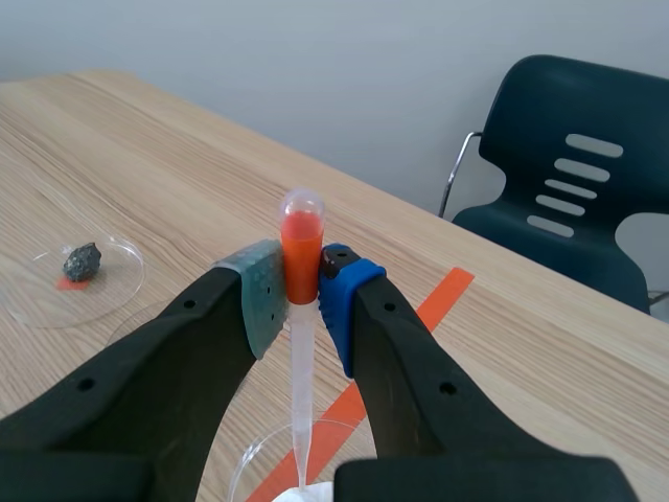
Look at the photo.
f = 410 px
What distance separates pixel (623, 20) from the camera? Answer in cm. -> About 77.6 cm from the camera.
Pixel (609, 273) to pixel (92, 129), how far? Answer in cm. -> I get 100.6 cm.
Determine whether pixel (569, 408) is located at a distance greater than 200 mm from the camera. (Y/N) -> Y
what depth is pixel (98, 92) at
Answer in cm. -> I'd estimate 60.2 cm.
